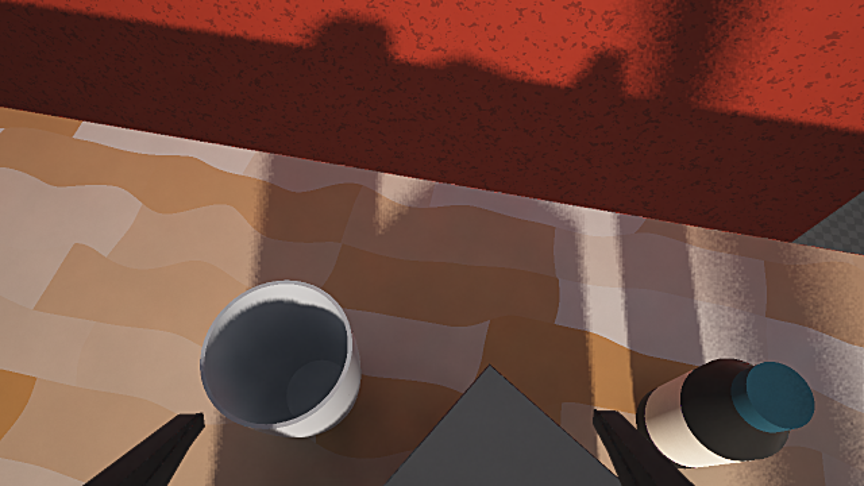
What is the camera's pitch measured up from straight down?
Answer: 27 deg
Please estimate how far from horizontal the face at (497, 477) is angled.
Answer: 0 deg
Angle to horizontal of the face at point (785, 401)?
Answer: 0 deg
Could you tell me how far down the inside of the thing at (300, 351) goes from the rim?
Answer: 4.1 inches
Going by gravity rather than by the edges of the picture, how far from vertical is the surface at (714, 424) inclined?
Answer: 29 deg
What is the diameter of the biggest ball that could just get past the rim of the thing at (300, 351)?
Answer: 2.6 inches
